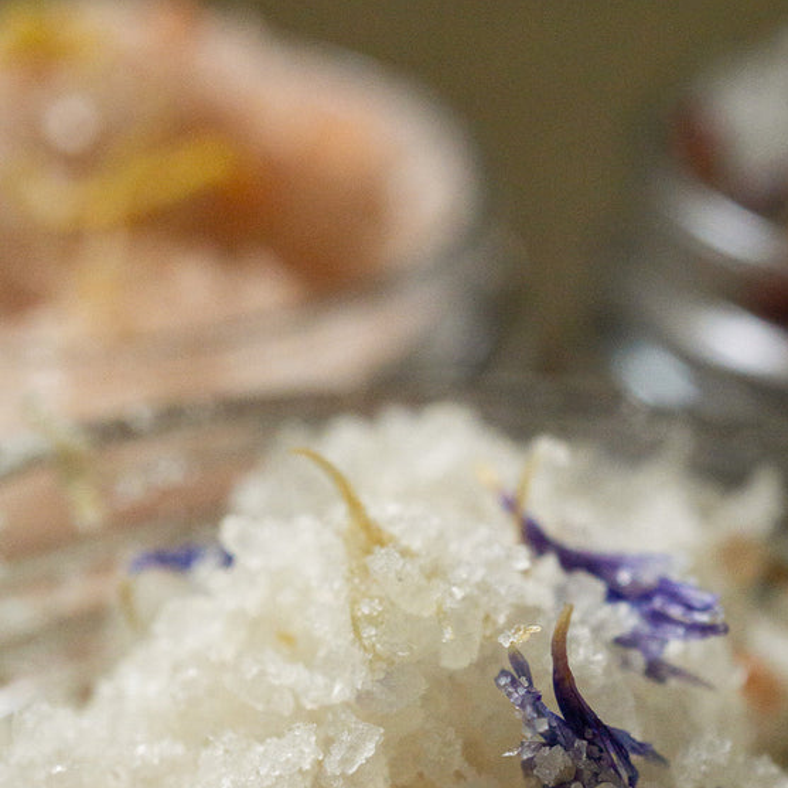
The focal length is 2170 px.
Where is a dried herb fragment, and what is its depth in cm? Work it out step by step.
Pixel: (637, 592)
Edges: (502, 501), (706, 638)
Span in pixels = √((706 − 502)² + (638 − 501)²) = 246 px
Real span ≈ 1.3 cm
Depth = focal length × real span / span in pixels = 2170 × 1.3 / 246 = 11.5 cm
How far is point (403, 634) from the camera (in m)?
0.11
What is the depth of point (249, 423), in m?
0.14
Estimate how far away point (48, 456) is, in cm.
13.0
